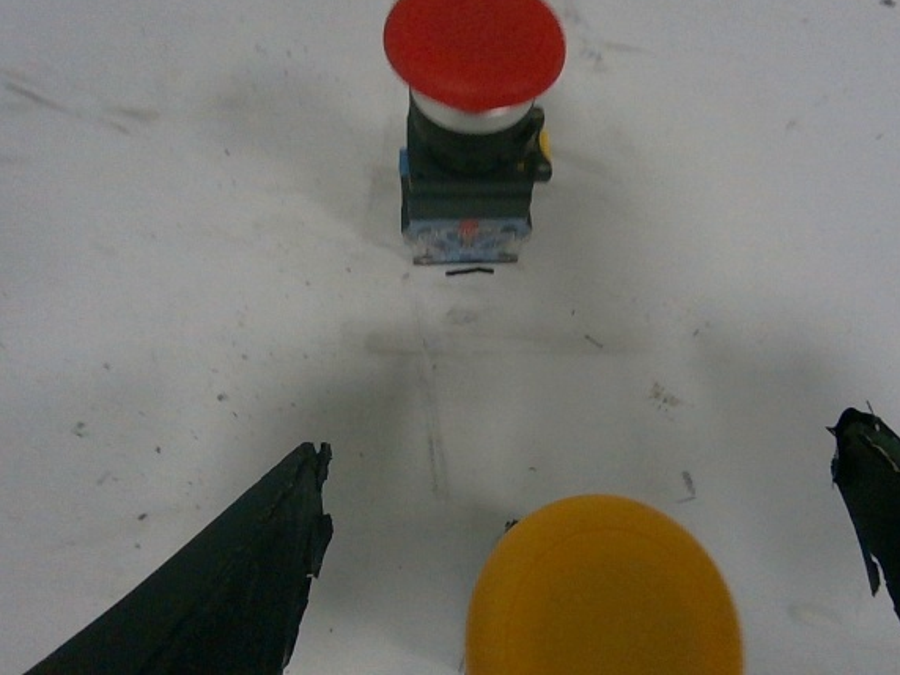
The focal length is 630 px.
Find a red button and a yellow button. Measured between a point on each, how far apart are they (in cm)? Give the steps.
Red button: pixel (475, 104), depth ≈ 12.9 cm
Yellow button: pixel (606, 589), depth ≈ 8.4 cm
Offset in the image plane ≈ 8.2 cm
Depth offset = 12.9 − 8.4 = 4.5 cm
Total distance = √(offset in the image plane² + depth offset²) = √(8.2² + 4.5²) = 9.4 cm
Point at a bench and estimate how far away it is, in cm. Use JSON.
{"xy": [191, 235], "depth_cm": 18.8}
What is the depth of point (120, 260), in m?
0.183
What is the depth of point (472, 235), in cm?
17.8
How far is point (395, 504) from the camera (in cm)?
16.0
